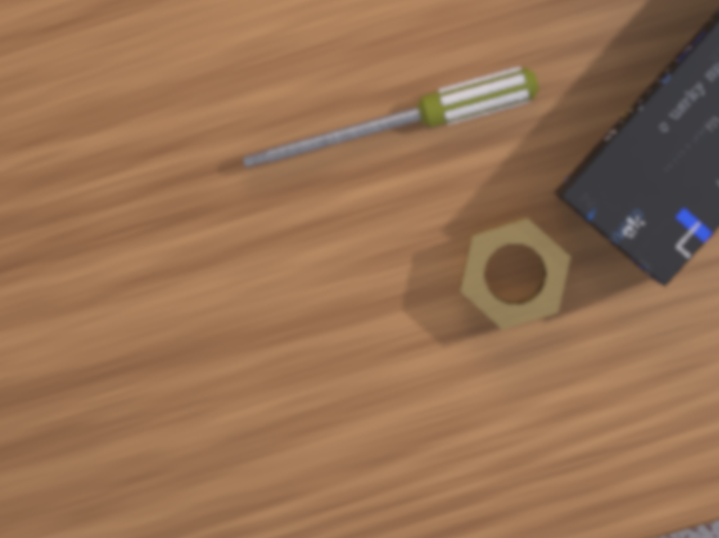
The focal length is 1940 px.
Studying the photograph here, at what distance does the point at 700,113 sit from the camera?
0.735 meters

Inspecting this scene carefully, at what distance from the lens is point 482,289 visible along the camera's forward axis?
0.762 meters

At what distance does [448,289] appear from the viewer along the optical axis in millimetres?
783

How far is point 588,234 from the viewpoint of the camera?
0.780 meters

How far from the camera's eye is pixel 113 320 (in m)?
0.787

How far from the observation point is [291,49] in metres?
0.778

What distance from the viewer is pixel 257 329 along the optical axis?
786 mm

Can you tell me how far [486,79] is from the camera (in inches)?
30.19

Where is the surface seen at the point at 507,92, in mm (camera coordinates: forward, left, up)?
(763, -58, 69)

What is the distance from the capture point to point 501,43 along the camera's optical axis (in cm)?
77.5
